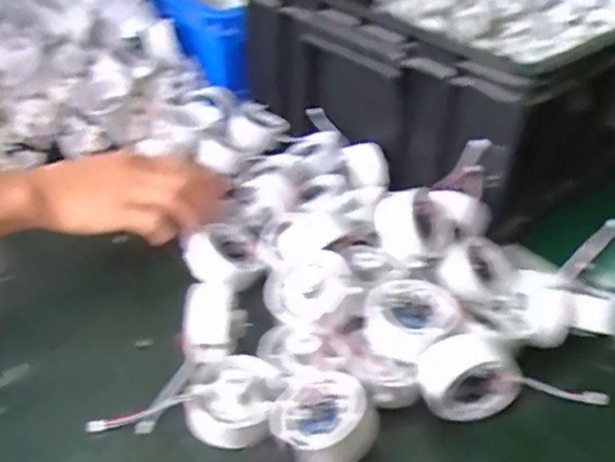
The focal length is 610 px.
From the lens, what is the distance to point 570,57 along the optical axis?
0.442 meters

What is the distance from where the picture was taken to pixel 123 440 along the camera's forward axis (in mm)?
382

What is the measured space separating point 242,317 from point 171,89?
0.349 meters

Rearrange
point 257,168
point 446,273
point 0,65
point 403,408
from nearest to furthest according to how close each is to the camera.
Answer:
point 403,408 → point 446,273 → point 257,168 → point 0,65

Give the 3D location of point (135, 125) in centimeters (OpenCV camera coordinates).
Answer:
(-18.5, -11.3, 65.9)

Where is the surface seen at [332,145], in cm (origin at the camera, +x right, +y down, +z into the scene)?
(2.5, -8.4, 59.8)

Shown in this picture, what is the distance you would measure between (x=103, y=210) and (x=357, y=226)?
198 millimetres

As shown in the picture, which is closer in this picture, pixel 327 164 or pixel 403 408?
pixel 403 408

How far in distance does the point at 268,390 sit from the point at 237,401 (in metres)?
0.022

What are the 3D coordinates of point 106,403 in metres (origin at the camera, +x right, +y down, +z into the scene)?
(-0.140, 0.120, 0.427)

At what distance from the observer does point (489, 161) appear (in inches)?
19.10

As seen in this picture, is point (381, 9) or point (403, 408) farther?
point (381, 9)

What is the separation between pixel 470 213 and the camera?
0.486 metres

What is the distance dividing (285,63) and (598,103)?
0.299m

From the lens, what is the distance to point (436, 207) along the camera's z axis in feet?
1.559

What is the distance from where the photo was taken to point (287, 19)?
597 millimetres

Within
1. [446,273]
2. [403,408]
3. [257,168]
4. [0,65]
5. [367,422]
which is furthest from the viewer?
[0,65]

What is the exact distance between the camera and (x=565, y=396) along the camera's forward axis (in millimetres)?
395

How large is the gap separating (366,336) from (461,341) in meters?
0.066

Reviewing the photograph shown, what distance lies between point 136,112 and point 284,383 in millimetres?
389

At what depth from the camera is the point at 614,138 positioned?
623 millimetres

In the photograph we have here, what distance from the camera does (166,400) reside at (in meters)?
0.383
